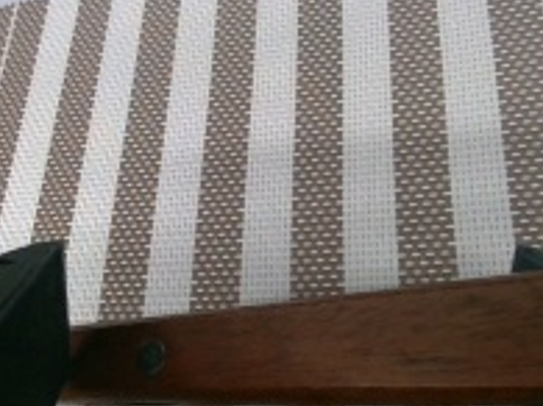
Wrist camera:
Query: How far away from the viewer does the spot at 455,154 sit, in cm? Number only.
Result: 13.8
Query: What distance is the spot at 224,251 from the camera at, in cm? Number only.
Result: 14.0
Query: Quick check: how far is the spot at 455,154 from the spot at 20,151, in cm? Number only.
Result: 11.5
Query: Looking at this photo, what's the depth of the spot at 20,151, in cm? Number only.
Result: 16.7
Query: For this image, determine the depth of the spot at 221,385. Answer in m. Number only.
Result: 0.080
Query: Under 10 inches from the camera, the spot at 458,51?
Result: Yes
